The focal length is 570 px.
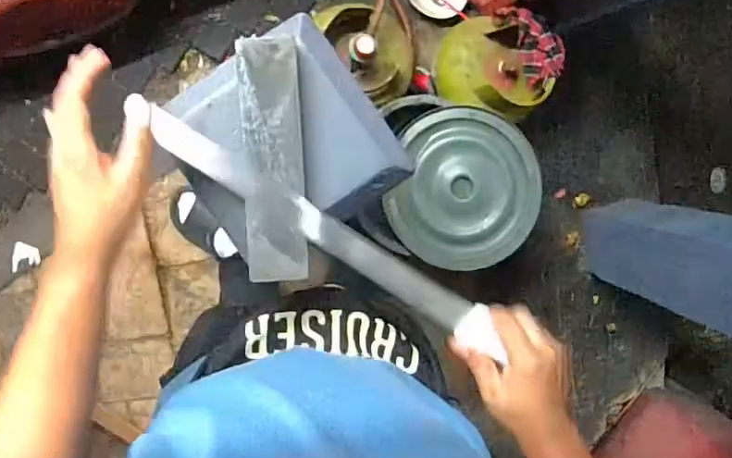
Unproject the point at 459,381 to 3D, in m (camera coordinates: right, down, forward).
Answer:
(0.110, 0.170, 0.627)

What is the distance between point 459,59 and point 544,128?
15.25 inches

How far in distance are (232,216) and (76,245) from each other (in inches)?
5.11

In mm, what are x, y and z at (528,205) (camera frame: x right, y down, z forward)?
(315, -43, 1069)

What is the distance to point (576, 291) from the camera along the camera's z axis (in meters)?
1.49

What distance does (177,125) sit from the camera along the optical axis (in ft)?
1.44

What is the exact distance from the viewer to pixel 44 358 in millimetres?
372

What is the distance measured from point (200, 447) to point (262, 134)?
9.64 inches

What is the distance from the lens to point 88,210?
38.9 centimetres

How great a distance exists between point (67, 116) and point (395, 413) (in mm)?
334

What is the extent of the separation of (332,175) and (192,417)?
229 millimetres

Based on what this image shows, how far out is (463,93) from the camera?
1.20 meters

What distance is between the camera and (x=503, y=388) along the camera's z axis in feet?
1.66

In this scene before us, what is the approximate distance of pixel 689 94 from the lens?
1714 mm

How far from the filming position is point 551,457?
1.534 feet

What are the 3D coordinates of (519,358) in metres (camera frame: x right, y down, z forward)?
(0.144, 0.116, 0.502)

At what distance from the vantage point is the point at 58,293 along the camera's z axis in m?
0.38
